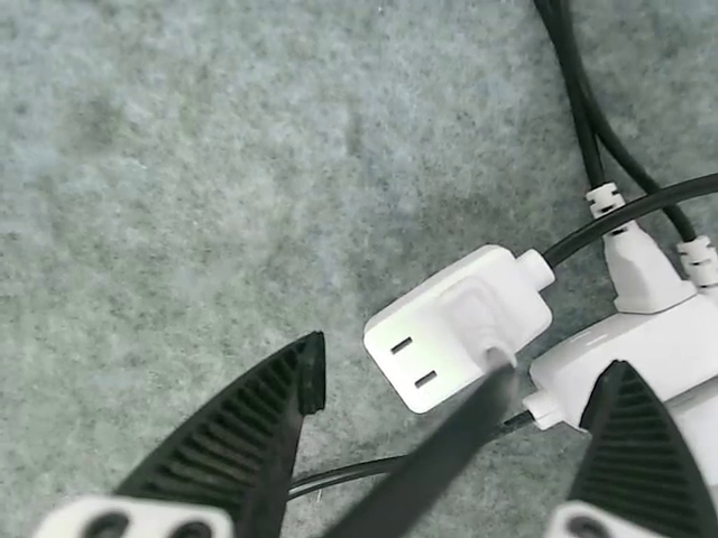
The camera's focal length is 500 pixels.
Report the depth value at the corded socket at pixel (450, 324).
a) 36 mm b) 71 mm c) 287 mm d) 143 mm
d) 143 mm

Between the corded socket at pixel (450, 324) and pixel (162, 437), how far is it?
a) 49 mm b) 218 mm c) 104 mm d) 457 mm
c) 104 mm

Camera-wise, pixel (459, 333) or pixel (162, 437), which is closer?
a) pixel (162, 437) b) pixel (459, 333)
b) pixel (459, 333)

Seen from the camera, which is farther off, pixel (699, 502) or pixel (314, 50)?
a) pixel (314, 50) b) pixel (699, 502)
a) pixel (314, 50)

